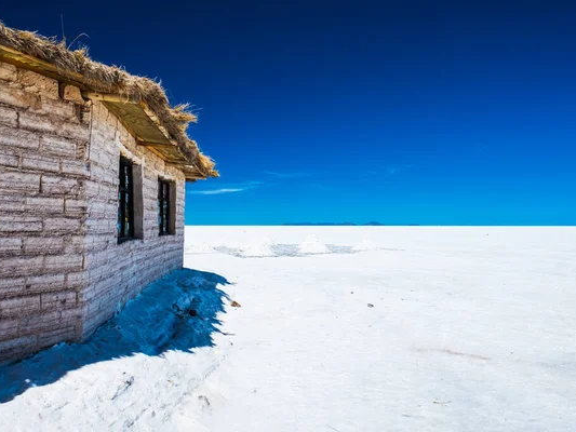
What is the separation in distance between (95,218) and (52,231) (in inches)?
24.0

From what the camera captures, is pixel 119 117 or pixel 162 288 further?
pixel 162 288

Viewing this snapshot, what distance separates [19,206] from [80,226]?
2.14ft

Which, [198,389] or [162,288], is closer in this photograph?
[198,389]

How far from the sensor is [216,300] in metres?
8.63

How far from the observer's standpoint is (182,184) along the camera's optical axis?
35.3 feet

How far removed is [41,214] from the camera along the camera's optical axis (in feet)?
13.6

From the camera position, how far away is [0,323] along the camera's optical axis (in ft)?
12.5

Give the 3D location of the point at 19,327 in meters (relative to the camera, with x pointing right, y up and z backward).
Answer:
(-2.80, -1.17, -3.94)

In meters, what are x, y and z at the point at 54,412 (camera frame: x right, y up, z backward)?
(-2.05, -1.72, -3.30)

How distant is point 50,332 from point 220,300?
4752mm

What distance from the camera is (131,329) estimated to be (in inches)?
210

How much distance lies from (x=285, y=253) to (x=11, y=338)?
60.1ft

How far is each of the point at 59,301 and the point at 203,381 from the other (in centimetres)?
193

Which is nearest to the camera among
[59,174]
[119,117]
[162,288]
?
[59,174]

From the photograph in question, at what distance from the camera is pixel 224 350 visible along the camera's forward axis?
19.0 ft

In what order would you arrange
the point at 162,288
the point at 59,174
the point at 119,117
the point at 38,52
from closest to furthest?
the point at 38,52
the point at 59,174
the point at 119,117
the point at 162,288

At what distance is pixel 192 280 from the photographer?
9.51 metres

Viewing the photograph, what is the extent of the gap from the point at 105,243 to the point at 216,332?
8.33 ft

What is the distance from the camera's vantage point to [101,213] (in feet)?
16.3

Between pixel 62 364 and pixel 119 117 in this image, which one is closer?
pixel 62 364

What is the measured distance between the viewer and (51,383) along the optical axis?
359cm

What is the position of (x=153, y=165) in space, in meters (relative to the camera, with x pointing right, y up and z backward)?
(-2.78, 1.04, -7.76)
